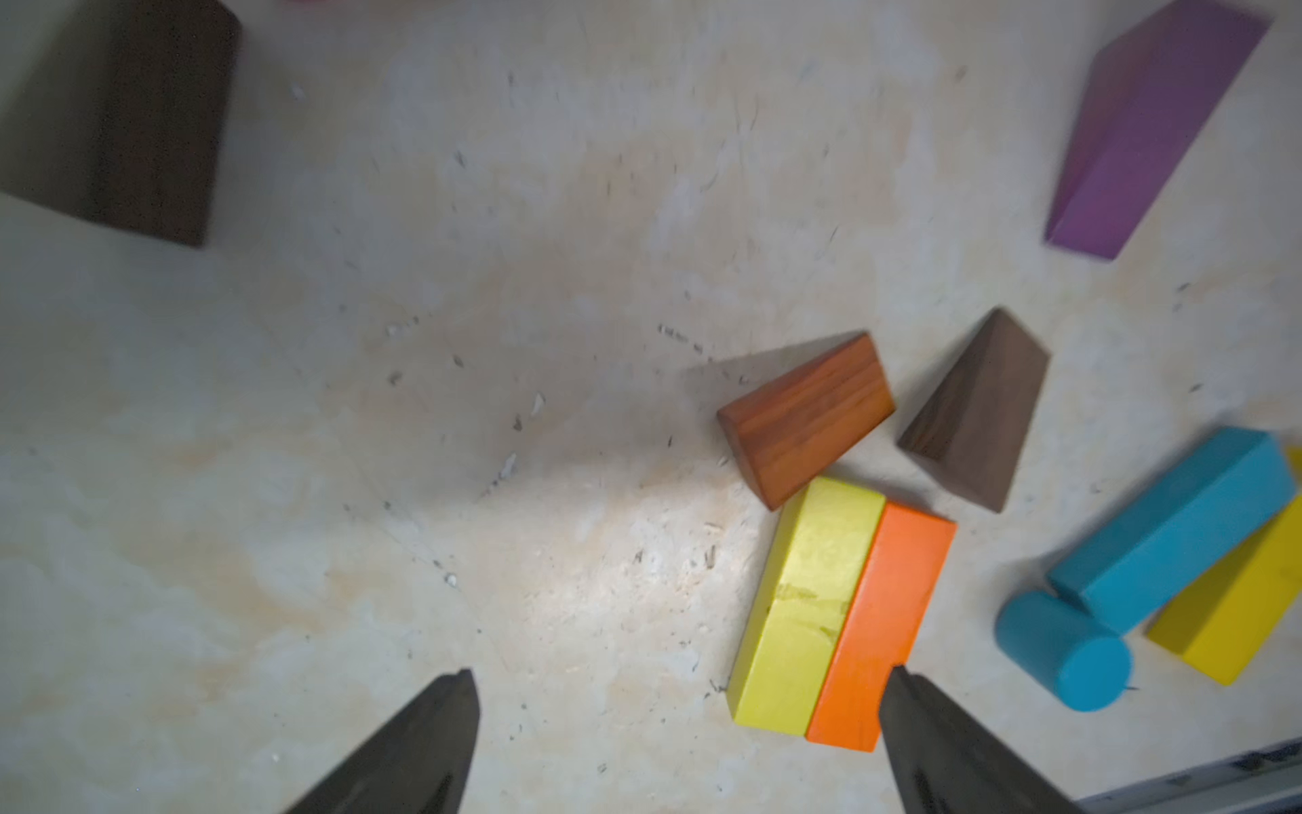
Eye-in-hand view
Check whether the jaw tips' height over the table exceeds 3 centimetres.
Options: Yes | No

Yes

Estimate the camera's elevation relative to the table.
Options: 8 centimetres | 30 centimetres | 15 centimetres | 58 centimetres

15 centimetres

